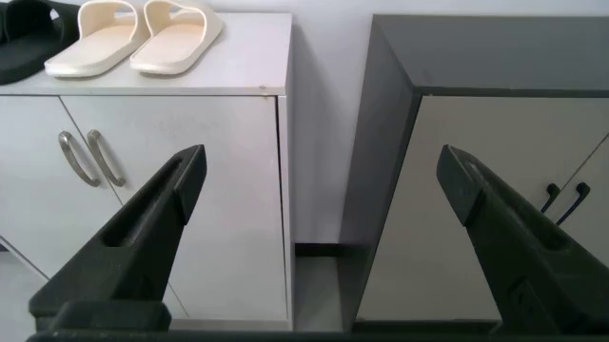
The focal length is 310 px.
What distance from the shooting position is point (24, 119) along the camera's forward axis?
37.4 centimetres

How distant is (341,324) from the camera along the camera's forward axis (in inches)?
34.33

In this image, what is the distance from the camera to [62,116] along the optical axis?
373 mm

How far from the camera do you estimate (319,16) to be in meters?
0.576

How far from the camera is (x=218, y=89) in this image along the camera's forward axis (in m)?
0.359

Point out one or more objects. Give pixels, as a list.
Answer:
- white cabinet (233, 199)
- cream slippers (133, 36)

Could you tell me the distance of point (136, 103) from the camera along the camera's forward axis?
36.9cm

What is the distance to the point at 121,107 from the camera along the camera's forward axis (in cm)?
37.1

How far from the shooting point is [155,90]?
0.358 meters
